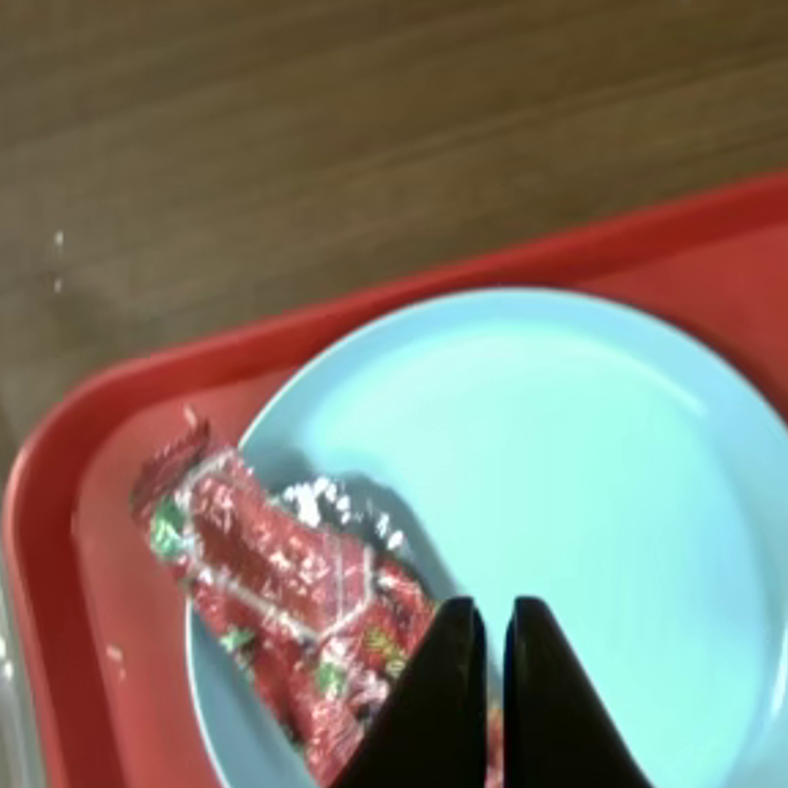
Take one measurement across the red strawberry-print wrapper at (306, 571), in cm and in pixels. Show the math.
True size ≈ 5.9 cm
Endpoints: (216, 637), (387, 514)
Size in the image = √((387 - 216)² + (637 - 514)²) = 211 px
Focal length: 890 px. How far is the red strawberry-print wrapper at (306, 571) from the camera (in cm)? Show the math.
Distance = focal length · true size / size in the image = 890 · 5.9 / 211 = 24.9 cm
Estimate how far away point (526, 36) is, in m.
0.29
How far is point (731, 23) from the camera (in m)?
0.29
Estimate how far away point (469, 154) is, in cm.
28.8
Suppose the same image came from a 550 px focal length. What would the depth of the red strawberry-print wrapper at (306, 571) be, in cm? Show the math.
Distance = focal length · true size / size in the image = 550 · 5.9 / 211 = 15.4 cm
